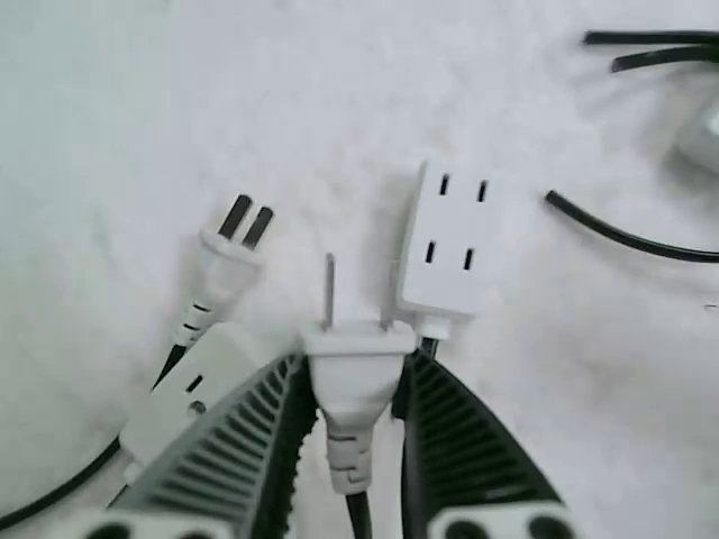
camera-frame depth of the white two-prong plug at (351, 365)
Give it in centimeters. around 11.1 cm
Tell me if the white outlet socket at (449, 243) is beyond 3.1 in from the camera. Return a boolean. true
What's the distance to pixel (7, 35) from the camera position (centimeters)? around 20.2 cm
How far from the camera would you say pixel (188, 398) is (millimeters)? around 162 mm
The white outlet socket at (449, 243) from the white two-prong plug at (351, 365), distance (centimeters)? around 7.5 cm
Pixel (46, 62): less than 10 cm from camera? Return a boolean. false
